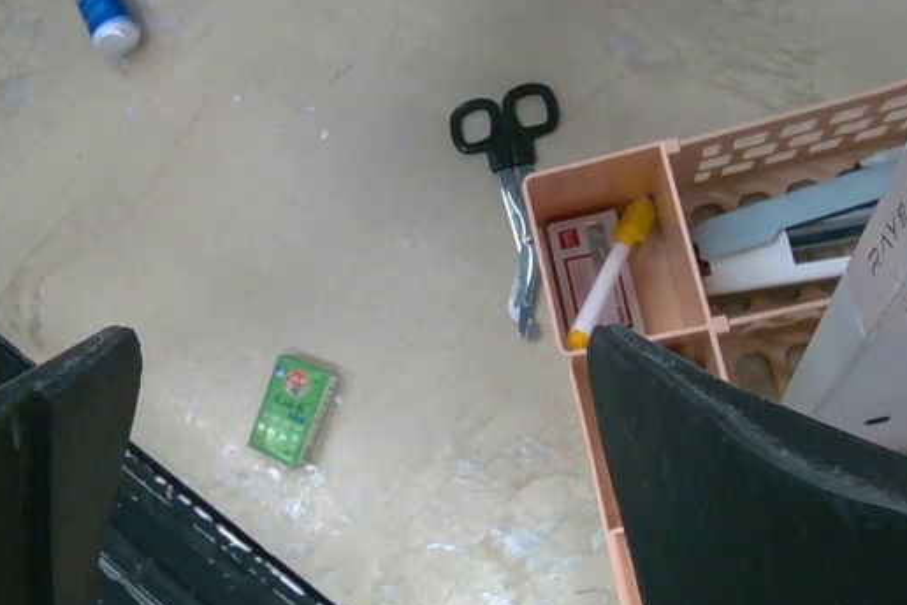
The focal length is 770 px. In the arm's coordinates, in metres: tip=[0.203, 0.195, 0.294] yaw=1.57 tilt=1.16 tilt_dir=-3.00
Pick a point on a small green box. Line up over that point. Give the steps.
Small green box: pixel (303, 384)
Going straight down, the gripper lands at: (540, 409)
Offset right in the image ≈ -0.131 m
Offset up in the image ≈ 0.016 m
Image right, in the arm's axes = (cos(yaw), sin(yaw)) = (cos(1.57), sin(1.57)) = (0.001, 1.000)
Image up, in the arm's axes = (-sin(yaw), cos(yaw)) = (-1.000, 0.001)
Move = offset right × image right + offset up × image up = -0.131 × (0.001, 1.000) + 0.016 × (-1.000, 0.001) = (-0.016, -0.131) m
Goal = tip + move = (0.203, 0.195) + (-0.016, -0.131) = (0.187, 0.064) m
Distance to move = √((-0.016)² + (-0.131)²) = 0.132 m
Lined up already (within 0.02 m)? 0.132 ≥ 0.02, so no
